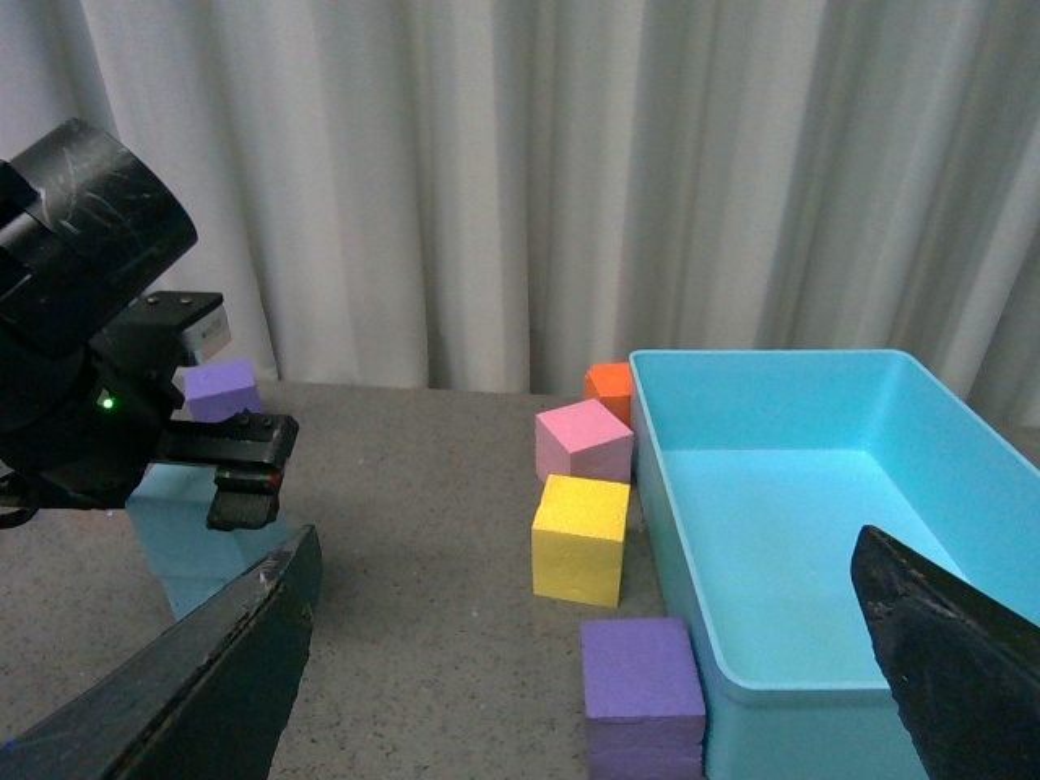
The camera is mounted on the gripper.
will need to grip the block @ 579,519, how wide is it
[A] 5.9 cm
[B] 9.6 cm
[A]
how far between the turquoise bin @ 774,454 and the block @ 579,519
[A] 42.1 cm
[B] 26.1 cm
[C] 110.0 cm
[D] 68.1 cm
[B]
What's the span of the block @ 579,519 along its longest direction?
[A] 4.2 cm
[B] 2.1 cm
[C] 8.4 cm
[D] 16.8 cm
[C]
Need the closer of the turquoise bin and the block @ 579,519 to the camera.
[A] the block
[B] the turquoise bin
[A]
